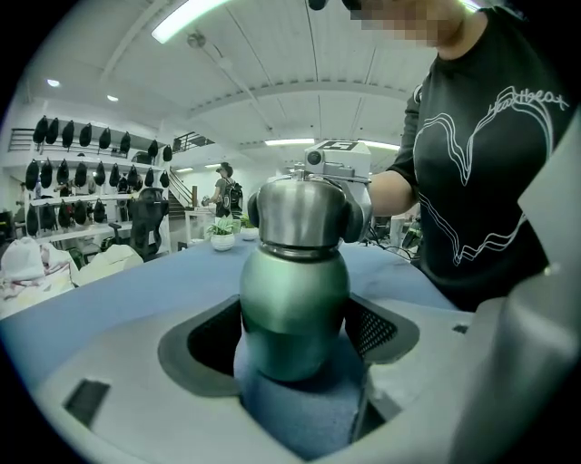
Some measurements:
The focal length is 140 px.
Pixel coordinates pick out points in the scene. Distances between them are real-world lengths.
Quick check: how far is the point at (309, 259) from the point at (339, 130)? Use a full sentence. As the crow flies, the point at (309, 259) to the point at (339, 130) is 375.8 cm.
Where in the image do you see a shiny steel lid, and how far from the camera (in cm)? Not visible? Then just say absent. (304, 213), 7.1 cm
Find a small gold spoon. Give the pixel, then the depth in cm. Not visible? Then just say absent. absent
